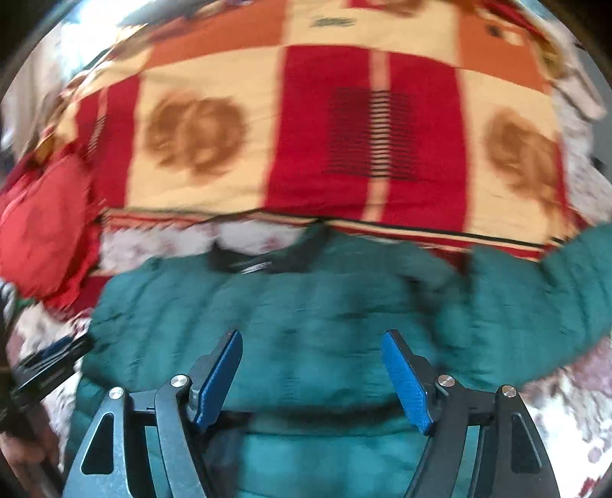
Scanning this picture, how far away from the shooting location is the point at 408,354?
0.286 ft

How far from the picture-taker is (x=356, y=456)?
11.7 centimetres

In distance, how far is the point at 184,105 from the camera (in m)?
0.259

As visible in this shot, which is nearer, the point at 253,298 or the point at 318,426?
the point at 318,426

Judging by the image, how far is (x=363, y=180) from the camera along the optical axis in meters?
0.270

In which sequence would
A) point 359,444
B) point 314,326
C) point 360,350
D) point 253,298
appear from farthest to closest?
point 253,298, point 314,326, point 360,350, point 359,444

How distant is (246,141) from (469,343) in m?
0.336

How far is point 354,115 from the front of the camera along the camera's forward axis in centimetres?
25.3

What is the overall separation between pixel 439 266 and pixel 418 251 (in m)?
0.030

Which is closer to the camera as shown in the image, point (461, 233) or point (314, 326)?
point (314, 326)

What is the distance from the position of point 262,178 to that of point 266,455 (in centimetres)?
28.9

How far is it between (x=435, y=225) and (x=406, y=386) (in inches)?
9.98

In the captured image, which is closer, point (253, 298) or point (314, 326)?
point (314, 326)

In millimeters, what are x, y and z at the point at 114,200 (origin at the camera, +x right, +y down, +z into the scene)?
(-358, -130, 311)

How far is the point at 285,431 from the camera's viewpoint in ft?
0.443

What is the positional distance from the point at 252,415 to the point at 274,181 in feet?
0.831

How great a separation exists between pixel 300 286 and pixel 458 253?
0.221 m

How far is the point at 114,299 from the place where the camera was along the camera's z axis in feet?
0.742

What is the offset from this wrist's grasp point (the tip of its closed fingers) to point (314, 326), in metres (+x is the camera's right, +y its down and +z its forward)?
(0.004, 0.008, 0.059)

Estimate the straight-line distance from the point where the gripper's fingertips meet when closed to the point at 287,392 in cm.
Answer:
5.5

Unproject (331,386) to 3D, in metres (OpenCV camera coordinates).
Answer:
(0.016, 0.080, 0.150)

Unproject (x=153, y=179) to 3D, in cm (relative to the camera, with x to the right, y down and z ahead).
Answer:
(-25.1, -14.9, 30.1)

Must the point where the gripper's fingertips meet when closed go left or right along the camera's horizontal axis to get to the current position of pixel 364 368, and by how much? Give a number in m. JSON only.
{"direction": "right", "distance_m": 0.039}

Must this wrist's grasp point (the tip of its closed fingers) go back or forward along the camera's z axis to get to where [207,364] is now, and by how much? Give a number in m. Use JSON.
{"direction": "back", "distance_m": 0.048}

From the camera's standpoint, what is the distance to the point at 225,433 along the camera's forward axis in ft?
0.440

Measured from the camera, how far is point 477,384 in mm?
130

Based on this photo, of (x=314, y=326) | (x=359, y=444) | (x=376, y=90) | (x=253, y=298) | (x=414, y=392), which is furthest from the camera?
(x=376, y=90)
